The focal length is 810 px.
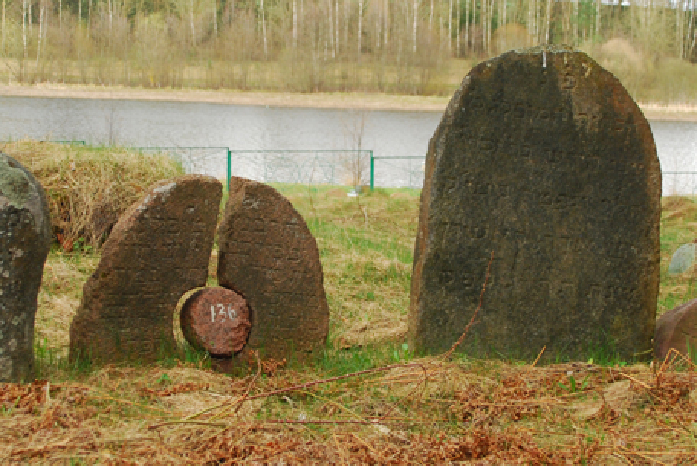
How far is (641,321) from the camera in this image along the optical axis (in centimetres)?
557

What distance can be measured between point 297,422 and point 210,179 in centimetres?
179

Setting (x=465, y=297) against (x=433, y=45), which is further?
(x=433, y=45)

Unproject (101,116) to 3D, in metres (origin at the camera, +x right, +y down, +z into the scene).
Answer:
(-9.28, -4.39, 30.68)

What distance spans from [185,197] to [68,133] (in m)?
19.3

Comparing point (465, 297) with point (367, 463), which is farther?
point (465, 297)

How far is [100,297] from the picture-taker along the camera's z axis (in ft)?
16.4

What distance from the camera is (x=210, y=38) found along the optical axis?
54.2 metres

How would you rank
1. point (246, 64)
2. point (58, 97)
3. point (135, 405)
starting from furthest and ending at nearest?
point (246, 64) → point (58, 97) → point (135, 405)

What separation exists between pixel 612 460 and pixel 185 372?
8.09 ft

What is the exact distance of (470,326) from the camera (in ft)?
18.0

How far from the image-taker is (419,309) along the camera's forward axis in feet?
18.1

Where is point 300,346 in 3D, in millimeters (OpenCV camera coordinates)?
(-320, 754, 5473)

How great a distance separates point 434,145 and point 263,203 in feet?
4.03

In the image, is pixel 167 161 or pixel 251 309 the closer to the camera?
pixel 251 309

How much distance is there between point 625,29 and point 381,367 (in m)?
56.1

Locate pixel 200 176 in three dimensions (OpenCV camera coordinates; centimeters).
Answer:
(-94, -36, 519)

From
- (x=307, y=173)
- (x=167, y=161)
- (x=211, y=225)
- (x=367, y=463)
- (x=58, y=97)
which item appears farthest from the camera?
(x=58, y=97)

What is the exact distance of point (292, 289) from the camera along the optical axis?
544 centimetres

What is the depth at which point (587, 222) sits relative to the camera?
17.9ft

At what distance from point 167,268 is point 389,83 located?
39735 millimetres

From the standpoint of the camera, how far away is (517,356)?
18.0ft

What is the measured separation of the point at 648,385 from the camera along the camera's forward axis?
15.2ft
